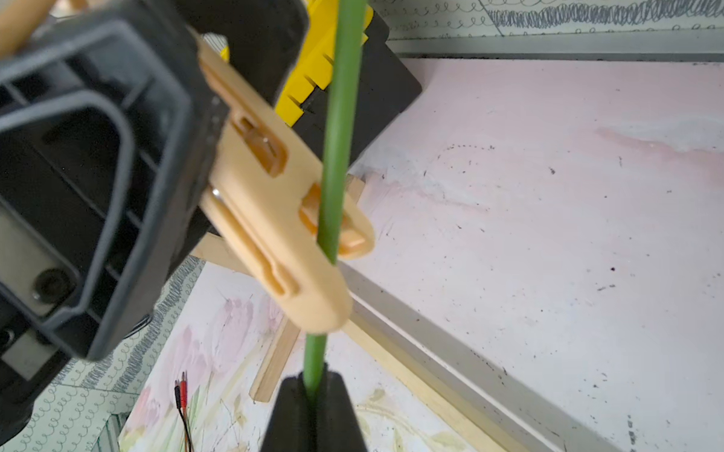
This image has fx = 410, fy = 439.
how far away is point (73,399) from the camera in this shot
about 0.669 m
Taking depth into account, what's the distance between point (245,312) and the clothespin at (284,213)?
about 0.546 m
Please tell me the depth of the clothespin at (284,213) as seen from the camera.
about 0.068 m
